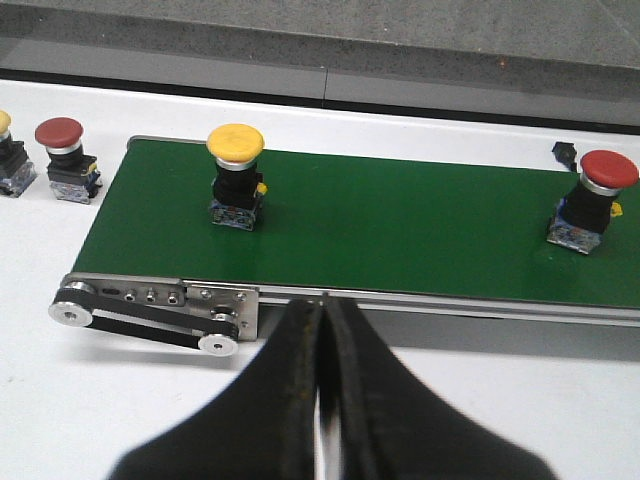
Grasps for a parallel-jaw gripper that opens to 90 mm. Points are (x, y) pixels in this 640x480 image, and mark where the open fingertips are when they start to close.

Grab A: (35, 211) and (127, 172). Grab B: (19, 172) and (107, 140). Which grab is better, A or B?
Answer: B

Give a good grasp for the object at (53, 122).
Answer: [[31, 165], [102, 149]]

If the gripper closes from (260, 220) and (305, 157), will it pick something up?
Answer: No

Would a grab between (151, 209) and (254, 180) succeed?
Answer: No

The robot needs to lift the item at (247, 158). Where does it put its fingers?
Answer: [[193, 172], [278, 171]]

